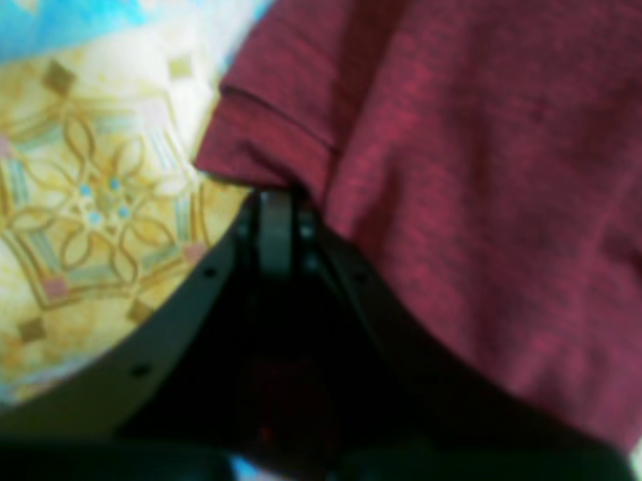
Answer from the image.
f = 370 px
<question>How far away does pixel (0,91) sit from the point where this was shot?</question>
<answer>Estimated at 0.092 meters.</answer>
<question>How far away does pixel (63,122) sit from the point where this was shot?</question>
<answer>Estimated at 0.097 meters.</answer>
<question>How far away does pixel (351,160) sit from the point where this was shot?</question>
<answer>Estimated at 0.112 meters.</answer>
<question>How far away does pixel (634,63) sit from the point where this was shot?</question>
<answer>Estimated at 0.137 meters.</answer>
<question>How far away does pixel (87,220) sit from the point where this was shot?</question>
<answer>Estimated at 0.102 meters.</answer>
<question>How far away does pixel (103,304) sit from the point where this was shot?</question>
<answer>Estimated at 0.107 meters.</answer>
